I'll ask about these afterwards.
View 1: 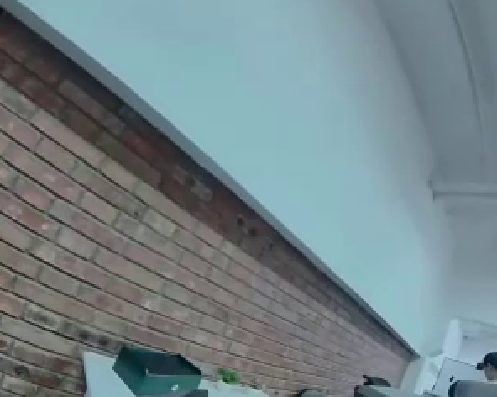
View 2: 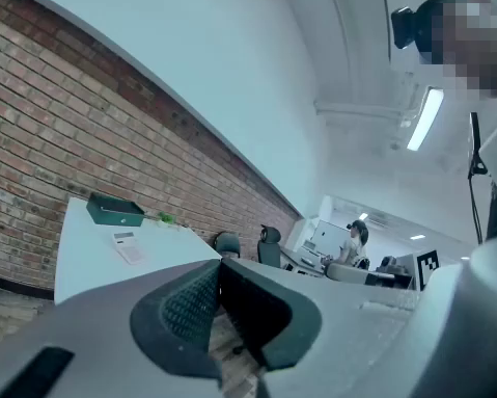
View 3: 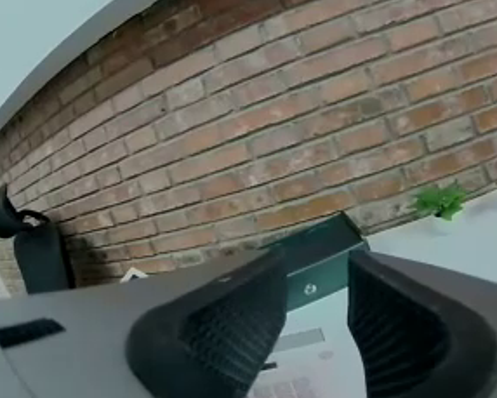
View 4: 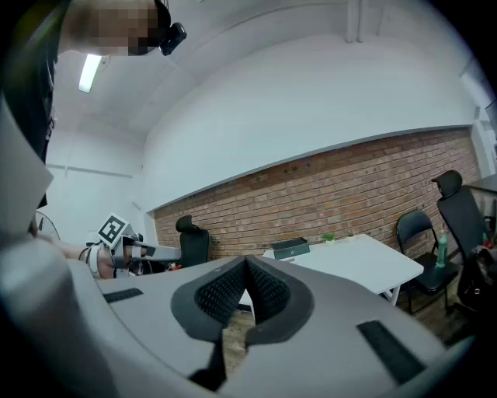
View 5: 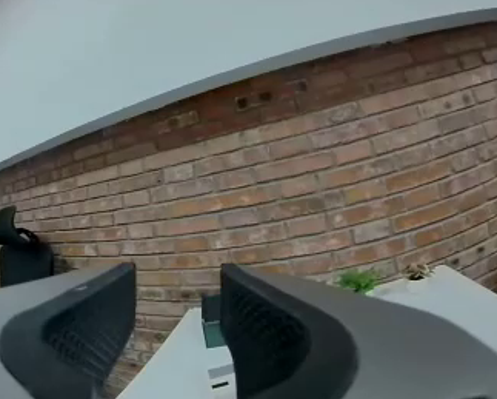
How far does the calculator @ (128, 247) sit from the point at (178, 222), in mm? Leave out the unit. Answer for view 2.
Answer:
617
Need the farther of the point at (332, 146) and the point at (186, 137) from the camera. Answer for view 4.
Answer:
point at (186, 137)
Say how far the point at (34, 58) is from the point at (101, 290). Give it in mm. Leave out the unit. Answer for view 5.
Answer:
1286
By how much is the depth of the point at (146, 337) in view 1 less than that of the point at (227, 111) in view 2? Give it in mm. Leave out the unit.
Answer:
119
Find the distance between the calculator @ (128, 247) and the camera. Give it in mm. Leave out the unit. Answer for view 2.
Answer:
481
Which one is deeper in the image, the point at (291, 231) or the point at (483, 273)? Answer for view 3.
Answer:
point at (291, 231)
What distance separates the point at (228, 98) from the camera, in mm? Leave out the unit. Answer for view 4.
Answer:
1090
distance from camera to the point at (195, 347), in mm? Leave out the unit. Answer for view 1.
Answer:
890
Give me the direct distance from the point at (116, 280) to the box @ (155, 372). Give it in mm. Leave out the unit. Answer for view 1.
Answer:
317
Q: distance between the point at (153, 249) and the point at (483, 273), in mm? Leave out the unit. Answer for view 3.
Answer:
852
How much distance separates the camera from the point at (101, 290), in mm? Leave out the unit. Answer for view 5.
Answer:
76
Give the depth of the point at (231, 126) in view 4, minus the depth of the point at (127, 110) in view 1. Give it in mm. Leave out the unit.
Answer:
231
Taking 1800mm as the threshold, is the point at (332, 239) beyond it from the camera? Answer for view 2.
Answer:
yep
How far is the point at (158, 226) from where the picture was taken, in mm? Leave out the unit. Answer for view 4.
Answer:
1874
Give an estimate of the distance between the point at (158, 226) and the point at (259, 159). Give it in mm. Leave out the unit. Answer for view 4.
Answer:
2220
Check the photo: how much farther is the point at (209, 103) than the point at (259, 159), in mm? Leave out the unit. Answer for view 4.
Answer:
271
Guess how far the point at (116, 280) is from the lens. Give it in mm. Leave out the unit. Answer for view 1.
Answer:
760
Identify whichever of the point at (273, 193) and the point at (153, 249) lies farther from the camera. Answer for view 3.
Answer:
point at (153, 249)
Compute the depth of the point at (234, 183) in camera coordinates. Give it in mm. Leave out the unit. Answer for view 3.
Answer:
679
